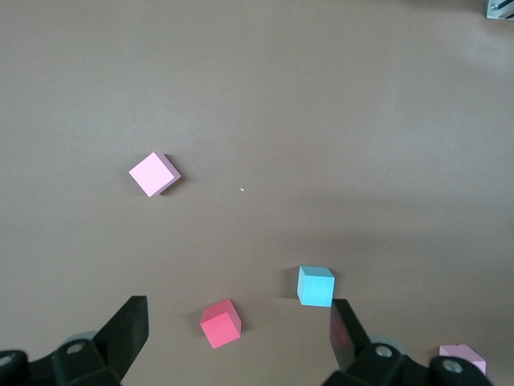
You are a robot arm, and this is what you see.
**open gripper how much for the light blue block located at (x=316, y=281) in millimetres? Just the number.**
69

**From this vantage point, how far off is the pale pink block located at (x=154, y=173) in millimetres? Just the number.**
573

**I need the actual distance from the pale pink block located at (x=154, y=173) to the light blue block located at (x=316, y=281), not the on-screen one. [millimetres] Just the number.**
370

